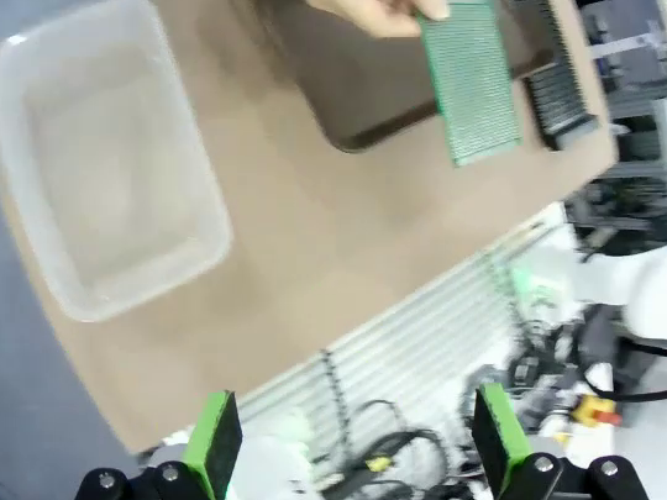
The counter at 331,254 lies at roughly 64 cm from the camera.
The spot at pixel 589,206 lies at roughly 202 cm from the camera.
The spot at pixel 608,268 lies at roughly 85 cm from the camera.
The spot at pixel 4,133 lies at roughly 37 cm from the camera.
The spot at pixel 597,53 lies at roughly 159 cm from the camera.
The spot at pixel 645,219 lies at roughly 170 cm from the camera.
